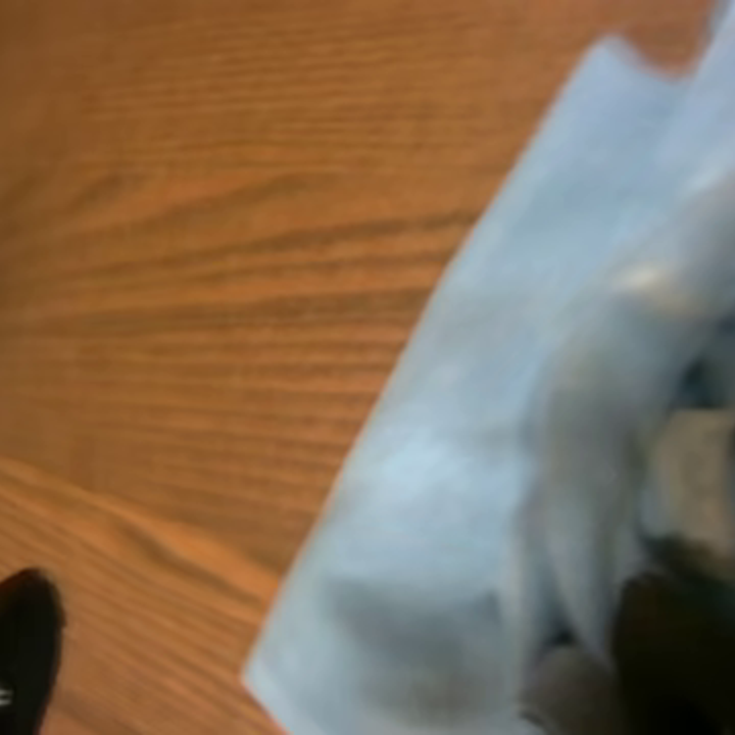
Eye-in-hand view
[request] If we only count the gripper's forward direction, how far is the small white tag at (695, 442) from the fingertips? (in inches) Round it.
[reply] 2 inches
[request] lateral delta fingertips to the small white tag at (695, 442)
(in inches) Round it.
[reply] Right: 3 inches
